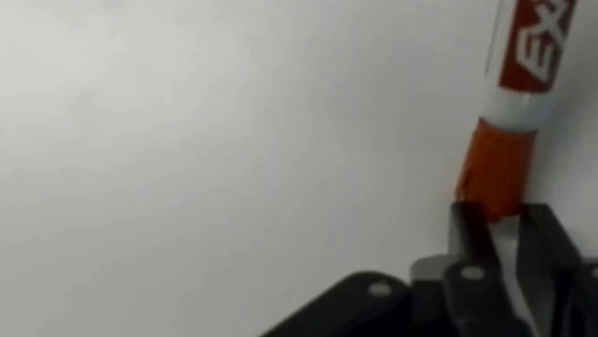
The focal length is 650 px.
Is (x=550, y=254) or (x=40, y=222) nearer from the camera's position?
(x=550, y=254)

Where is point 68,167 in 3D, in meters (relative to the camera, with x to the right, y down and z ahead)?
(-0.063, 0.000, 0.190)

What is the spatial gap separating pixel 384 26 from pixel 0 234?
121 mm

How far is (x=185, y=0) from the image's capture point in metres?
0.194

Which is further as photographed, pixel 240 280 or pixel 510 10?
pixel 240 280

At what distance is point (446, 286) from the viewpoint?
0.121 metres

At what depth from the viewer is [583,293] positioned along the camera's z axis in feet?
0.379

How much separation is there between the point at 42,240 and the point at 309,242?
73 mm

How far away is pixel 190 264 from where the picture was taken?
0.602 feet

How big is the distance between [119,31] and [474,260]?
0.122 m

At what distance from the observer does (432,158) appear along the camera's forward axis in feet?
0.597

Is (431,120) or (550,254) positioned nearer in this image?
(550,254)

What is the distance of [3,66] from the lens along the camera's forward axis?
0.195 m

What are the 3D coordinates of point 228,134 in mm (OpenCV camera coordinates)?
(-20, -10, 188)

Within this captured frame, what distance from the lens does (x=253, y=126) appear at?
18.7cm

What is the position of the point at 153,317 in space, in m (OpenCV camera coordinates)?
(-0.039, 0.040, 0.182)

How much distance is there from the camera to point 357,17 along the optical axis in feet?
0.622

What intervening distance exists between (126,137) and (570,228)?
128 millimetres

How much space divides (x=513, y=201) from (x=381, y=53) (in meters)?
0.057

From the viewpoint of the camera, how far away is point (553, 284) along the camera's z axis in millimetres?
131

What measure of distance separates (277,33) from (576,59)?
0.288 feet
